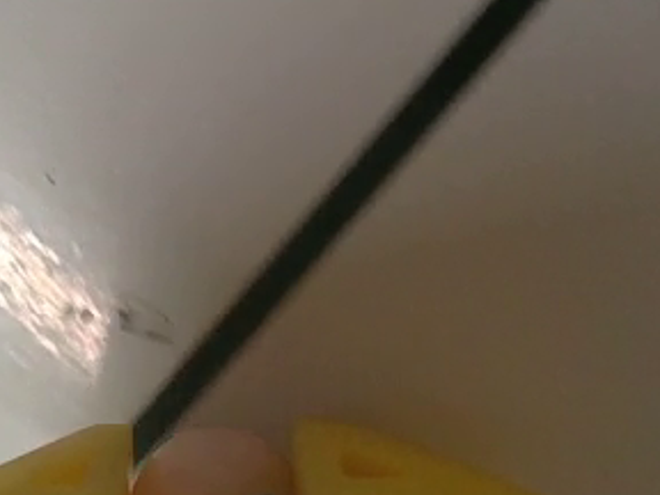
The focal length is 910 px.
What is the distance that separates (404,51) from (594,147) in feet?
0.06

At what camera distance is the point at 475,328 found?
93 mm

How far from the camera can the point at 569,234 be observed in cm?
8.9

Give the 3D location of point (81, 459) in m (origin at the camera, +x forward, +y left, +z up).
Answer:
(0.082, 0.022, -0.019)

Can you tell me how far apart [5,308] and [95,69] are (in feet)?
0.10

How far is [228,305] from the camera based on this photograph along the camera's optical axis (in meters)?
0.10

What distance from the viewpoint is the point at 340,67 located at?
0.09 meters

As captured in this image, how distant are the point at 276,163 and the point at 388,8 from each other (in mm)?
18

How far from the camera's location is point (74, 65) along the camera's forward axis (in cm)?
8.8

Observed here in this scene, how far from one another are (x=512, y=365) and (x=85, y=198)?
0.150 ft

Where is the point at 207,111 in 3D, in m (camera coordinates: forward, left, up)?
(0.088, 0.012, 0.013)

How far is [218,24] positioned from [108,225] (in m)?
0.02

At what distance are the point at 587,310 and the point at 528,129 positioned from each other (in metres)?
0.02

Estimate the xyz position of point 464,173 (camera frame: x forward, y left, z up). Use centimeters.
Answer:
(8.8, -1.2, 0.7)

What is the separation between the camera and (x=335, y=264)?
9.2cm

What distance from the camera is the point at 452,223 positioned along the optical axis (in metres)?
0.09

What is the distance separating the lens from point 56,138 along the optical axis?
0.298 feet

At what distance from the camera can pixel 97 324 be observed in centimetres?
9.7
